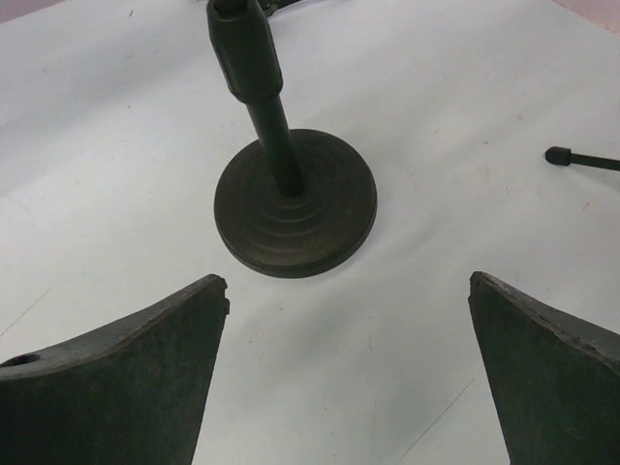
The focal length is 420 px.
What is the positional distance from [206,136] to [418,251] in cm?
23.8

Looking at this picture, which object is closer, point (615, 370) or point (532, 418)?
point (615, 370)

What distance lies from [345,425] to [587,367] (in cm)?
22.4

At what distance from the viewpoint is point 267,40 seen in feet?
0.562

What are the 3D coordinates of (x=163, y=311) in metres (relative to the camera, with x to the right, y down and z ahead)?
(-0.036, 0.020, 0.107)

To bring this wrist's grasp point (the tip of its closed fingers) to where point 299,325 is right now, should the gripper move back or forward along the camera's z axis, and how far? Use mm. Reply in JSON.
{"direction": "forward", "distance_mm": 161}

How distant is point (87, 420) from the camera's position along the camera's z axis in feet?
0.242

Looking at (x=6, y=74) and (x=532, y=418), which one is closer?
(x=532, y=418)

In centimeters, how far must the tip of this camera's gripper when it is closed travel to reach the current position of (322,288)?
17.6

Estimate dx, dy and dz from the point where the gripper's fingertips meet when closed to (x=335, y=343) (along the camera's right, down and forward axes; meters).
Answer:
(0.005, 0.062, 0.150)

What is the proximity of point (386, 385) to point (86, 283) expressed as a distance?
0.811 ft

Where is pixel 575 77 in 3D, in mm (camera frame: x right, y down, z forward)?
(285, -166, 420)

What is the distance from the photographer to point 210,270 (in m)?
0.342

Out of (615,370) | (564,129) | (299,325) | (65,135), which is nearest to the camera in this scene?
(615,370)

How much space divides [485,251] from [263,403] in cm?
20.4

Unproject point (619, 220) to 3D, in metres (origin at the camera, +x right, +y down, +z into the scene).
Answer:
(0.260, -0.010, 0.326)

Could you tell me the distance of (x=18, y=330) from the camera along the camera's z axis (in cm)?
33.2

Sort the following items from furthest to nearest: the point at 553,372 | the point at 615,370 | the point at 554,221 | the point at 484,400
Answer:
the point at 554,221
the point at 484,400
the point at 553,372
the point at 615,370

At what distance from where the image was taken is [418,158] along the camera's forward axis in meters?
0.382

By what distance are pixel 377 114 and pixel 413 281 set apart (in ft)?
0.608

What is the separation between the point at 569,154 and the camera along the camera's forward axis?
346mm

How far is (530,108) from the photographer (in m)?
0.402

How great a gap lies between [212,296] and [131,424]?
0.052 meters

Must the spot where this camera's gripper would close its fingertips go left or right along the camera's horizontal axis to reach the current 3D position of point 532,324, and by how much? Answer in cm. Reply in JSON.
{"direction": "right", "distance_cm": 4.0}

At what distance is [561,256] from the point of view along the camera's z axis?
0.315 m

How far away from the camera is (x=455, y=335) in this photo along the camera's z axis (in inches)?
11.48

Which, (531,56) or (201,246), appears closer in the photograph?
(201,246)
